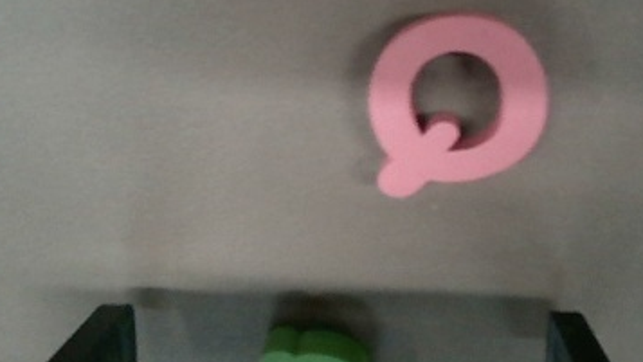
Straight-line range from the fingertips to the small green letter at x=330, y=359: 2 cm.
